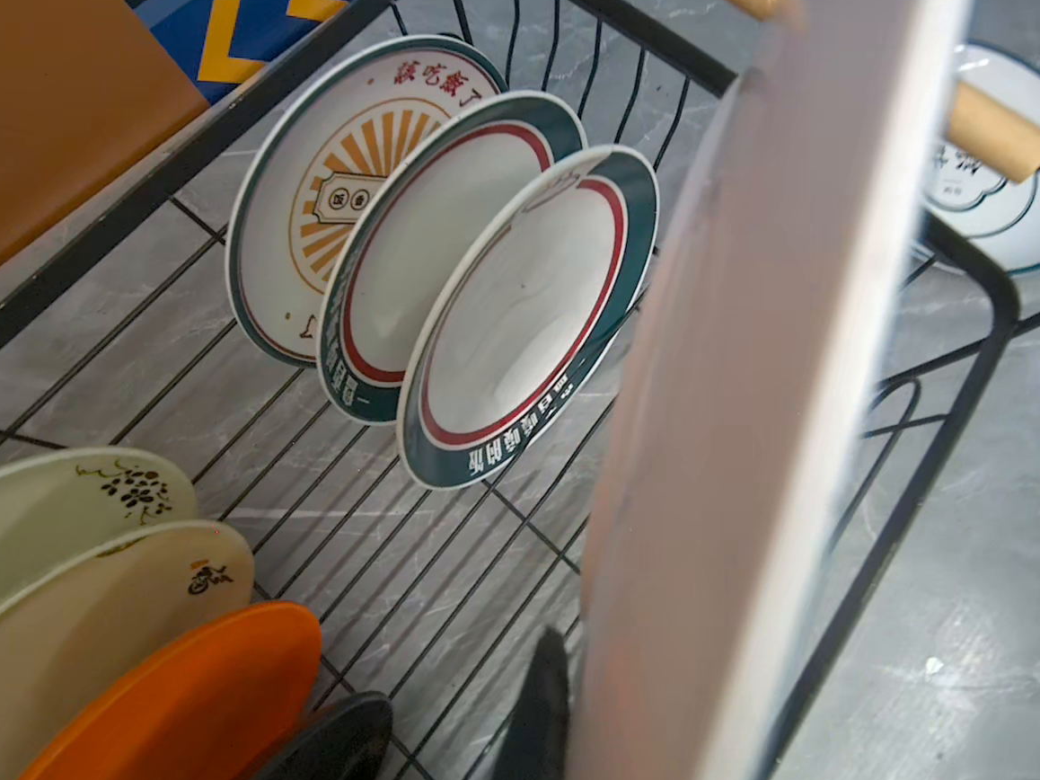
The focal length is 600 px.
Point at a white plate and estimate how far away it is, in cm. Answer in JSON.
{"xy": [354, 123], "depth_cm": 26.8}
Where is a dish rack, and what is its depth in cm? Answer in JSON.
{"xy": [432, 580], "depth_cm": 34.7}
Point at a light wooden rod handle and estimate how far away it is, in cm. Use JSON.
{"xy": [989, 131], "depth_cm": 21.0}
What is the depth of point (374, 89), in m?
0.266
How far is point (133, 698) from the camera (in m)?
0.215
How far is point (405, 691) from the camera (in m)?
0.329
